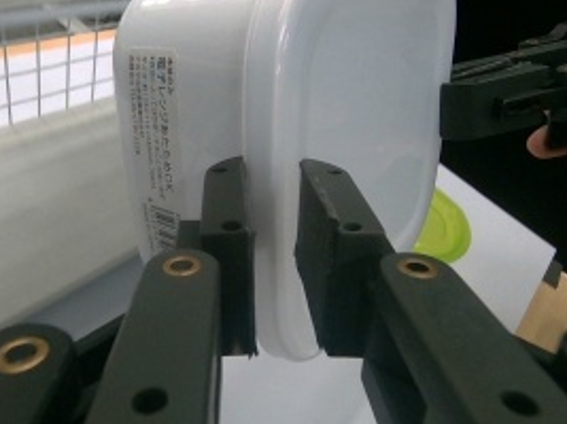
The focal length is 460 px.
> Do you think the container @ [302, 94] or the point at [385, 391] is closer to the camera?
That's the point at [385, 391].
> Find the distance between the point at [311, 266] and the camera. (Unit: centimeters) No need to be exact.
Roughly 10 cm.
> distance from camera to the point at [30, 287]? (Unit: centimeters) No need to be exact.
Close to 26 cm.
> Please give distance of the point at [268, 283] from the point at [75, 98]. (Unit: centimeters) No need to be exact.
About 36 cm apart.
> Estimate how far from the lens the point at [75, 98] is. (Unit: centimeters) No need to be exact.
About 41 cm from the camera.
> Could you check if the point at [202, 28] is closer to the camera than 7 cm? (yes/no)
No.
